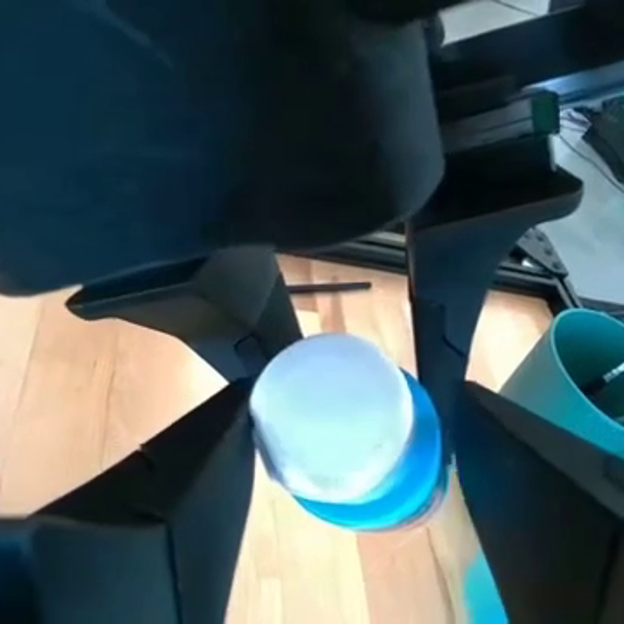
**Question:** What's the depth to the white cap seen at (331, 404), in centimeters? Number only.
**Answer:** 8.9

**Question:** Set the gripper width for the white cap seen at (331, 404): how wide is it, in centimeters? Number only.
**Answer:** 2.6

